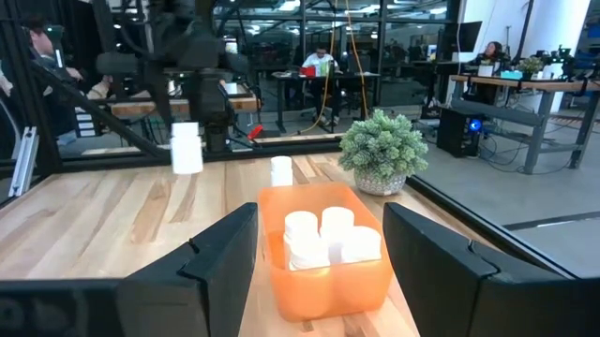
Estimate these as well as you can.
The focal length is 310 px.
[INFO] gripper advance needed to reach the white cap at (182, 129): 0.31 m
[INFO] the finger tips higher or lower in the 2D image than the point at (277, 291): higher
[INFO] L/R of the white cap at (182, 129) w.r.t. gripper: left
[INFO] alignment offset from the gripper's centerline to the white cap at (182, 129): 0.17 m to the left; 0.04 m down
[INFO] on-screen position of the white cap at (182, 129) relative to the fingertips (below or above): above
